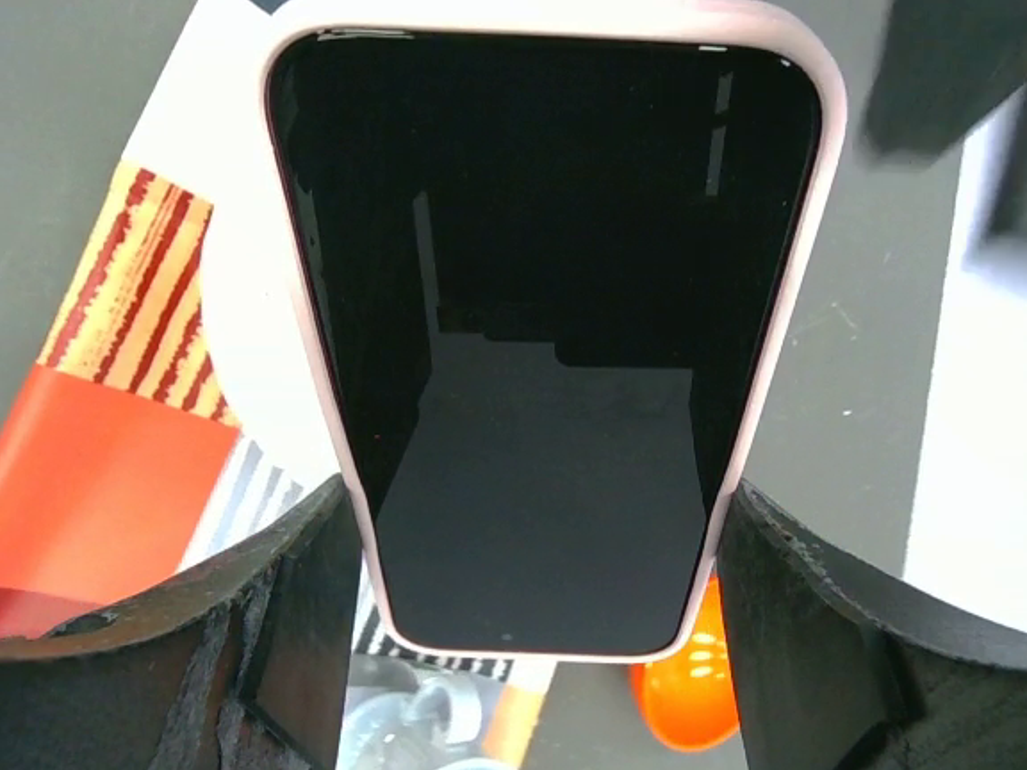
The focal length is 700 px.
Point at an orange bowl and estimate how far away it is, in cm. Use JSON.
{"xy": [683, 690], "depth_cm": 46.2}
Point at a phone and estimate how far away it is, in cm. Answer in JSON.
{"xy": [557, 191], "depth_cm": 9.4}
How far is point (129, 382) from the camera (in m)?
0.30
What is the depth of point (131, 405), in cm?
30.4
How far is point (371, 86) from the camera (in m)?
0.09
